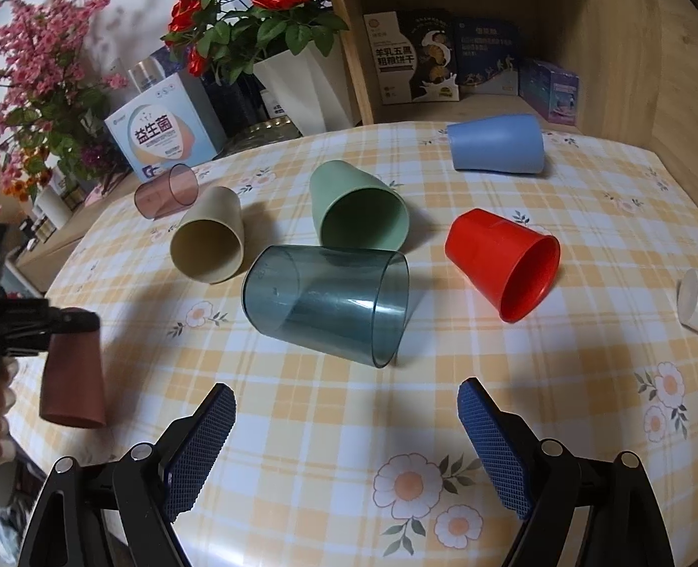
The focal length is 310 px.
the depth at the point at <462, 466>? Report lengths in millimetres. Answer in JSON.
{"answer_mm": 142}

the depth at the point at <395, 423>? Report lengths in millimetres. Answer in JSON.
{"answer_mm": 169}

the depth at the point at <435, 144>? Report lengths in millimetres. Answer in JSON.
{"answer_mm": 383}

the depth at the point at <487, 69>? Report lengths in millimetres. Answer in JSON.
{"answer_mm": 537}

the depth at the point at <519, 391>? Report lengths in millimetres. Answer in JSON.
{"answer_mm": 162}

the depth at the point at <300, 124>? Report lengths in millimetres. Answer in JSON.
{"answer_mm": 502}

